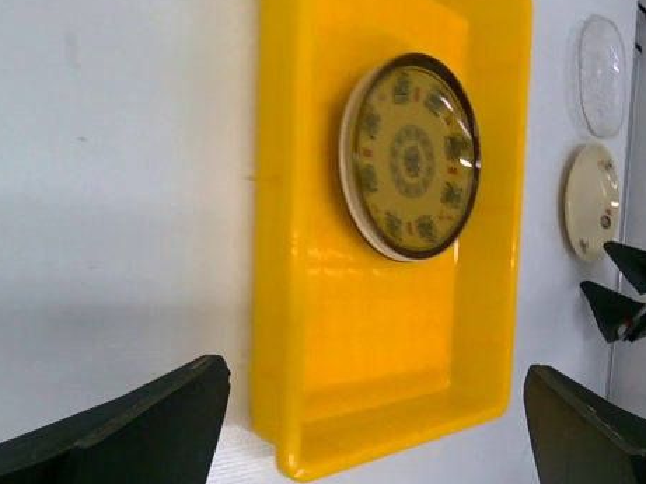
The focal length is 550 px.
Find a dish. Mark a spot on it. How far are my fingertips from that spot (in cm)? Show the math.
Where the fingertips would meet: pixel (372, 371), depth ≈ 14.9 cm
Dish: pixel (593, 184), depth ≈ 71.6 cm
Ahead = object depth - fingertip depth = 71.6 - 14.9 = 56.7 cm
Right of the fingertips ≈ 26.5 cm
Down from the fingertips ≈ -18.0 cm
Total distance = √(ahead² + right² + down²) = √(56.7² + 26.5² + (-18.0)²) = 65.1 cm
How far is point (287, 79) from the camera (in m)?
0.308
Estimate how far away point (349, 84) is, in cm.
40.3
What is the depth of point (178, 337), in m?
0.329
